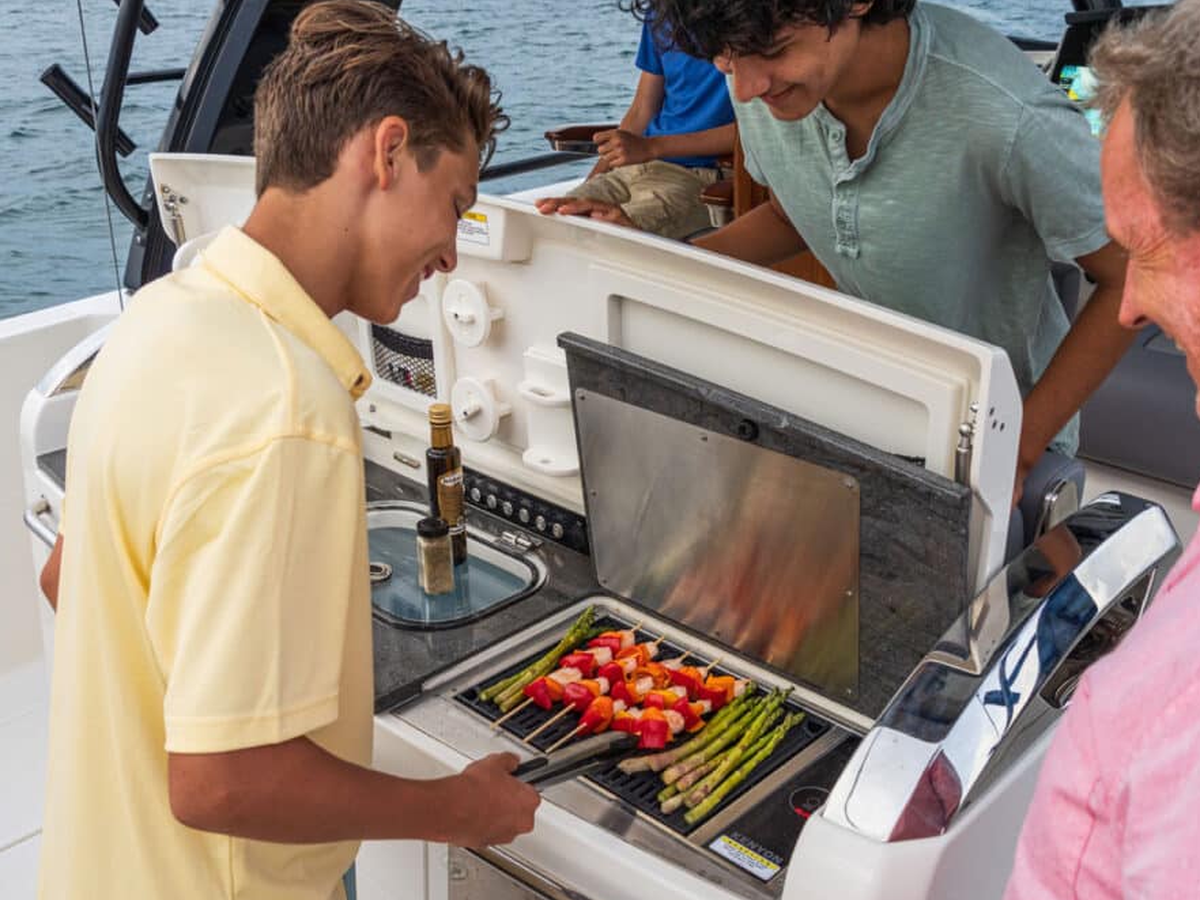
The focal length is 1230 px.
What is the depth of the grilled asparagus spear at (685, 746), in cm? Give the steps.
Edges: (622, 772), (753, 703)
Actual size ≈ 19.3 cm
Size in pixels = √((753 − 622)² + (772 − 703)²) = 148 px
Distance from the camera = focal length × actual size ÷ size in pixels = 1230 × 19.3 ÷ 148 = 160.4 cm
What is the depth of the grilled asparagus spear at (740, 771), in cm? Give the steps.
Edges: (687, 824), (801, 714)
Actual size ≈ 19.9 cm
Size in pixels = √((801 − 687)² + (824 − 714)²) = 158 px
Distance from the camera = focal length × actual size ÷ size in pixels = 1230 × 19.9 ÷ 158 = 154.9 cm
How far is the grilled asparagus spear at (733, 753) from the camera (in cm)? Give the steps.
Edges: (783, 700), (682, 804)
Actual size ≈ 18.5 cm
Size in pixels = √((783 − 682)² + (804 − 700)²) = 145 px
Distance from the camera = focal length × actual size ÷ size in pixels = 1230 × 18.5 ÷ 145 = 156.9 cm
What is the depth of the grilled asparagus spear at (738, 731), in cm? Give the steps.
Edges: (666, 787), (787, 698)
Actual size ≈ 19.5 cm
Size in pixels = √((787 − 666)² + (787 − 698)²) = 150 px
Distance from the camera = focal length × actual size ÷ size in pixels = 1230 × 19.5 ÷ 150 = 159.9 cm
